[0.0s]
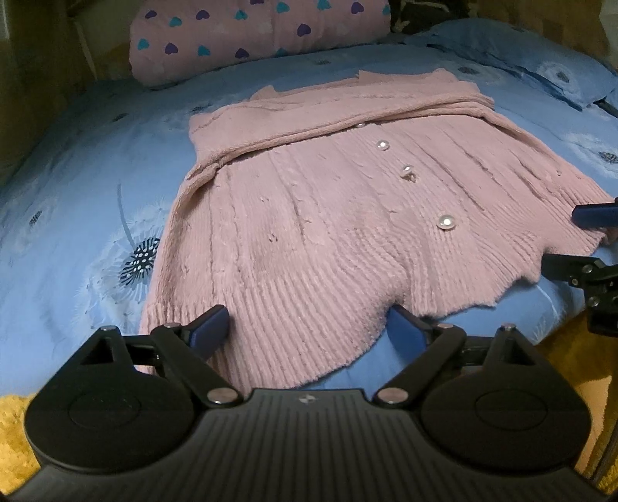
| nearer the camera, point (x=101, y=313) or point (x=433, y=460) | Point (x=433, y=460). |
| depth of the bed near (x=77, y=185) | 38.4 cm. |
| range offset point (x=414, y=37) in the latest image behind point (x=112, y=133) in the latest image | 23.1 cm. |
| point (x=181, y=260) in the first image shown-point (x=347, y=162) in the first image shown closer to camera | Point (x=181, y=260) in the first image shown. |
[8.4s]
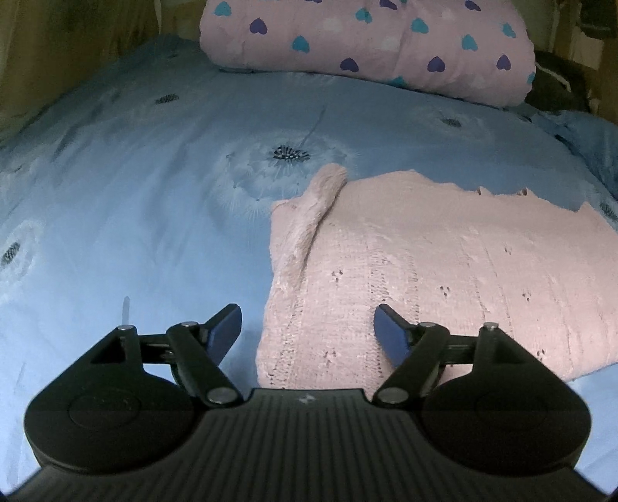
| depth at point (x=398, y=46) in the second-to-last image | 74.3 cm. |
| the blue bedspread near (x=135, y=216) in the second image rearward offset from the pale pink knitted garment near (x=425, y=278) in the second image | 7.7 cm. |
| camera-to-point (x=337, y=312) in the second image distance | 16.7 cm. |
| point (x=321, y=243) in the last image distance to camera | 20.3 cm. |
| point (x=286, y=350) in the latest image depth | 14.9 cm. |
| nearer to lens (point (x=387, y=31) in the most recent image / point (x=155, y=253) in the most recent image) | Point (x=155, y=253) in the most recent image. |
